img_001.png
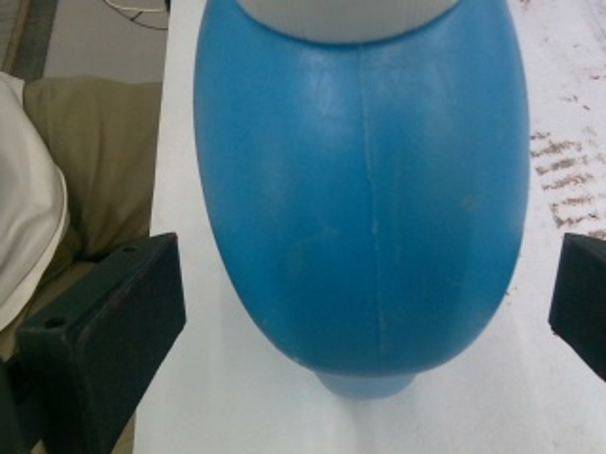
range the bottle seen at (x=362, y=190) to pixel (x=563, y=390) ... 19.0 centimeters
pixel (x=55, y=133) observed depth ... 37.9 centimeters
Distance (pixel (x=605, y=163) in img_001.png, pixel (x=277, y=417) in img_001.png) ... 22.4 centimeters
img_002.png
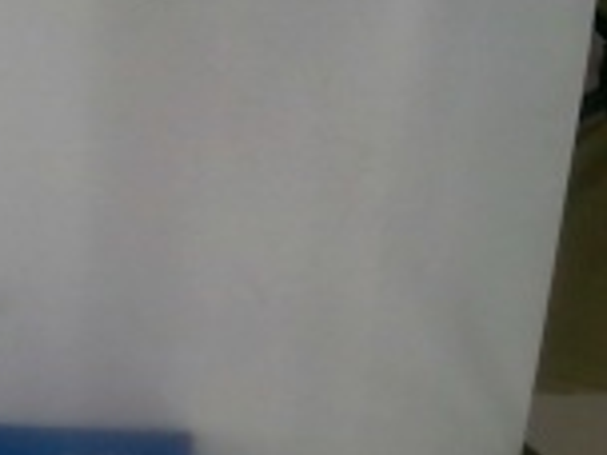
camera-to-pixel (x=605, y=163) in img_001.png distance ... 22.2 centimeters
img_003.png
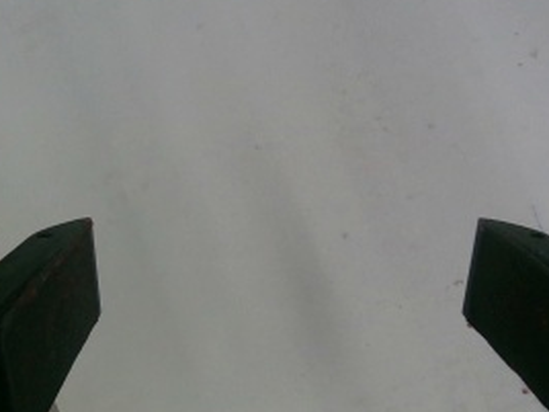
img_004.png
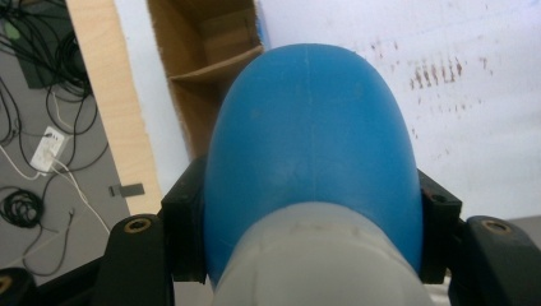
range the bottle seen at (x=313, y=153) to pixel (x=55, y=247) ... 172.6 centimeters
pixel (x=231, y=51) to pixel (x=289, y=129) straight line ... 37.5 centimeters
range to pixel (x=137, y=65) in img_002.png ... 33.0 centimeters
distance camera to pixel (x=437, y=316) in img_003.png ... 21.3 centimeters
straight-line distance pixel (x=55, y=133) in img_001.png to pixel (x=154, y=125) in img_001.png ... 8.4 centimeters
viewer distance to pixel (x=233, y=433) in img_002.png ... 36.6 centimeters
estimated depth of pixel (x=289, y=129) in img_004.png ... 7.2 centimeters
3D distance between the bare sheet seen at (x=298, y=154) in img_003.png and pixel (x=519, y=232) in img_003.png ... 13.3 centimeters
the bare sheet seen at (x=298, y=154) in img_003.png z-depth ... 21.5 centimeters
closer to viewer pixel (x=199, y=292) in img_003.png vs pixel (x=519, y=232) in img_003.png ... pixel (x=519, y=232) in img_003.png
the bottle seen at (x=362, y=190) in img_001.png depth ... 4.8 centimeters
